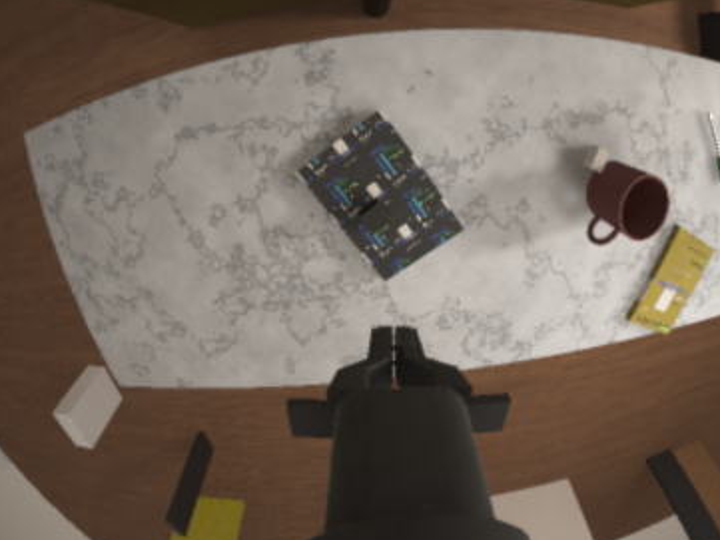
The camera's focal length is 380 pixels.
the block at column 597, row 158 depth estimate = 42.1 centimetres.
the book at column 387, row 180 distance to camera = 45.0 centimetres.
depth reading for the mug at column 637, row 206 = 44.7 centimetres.
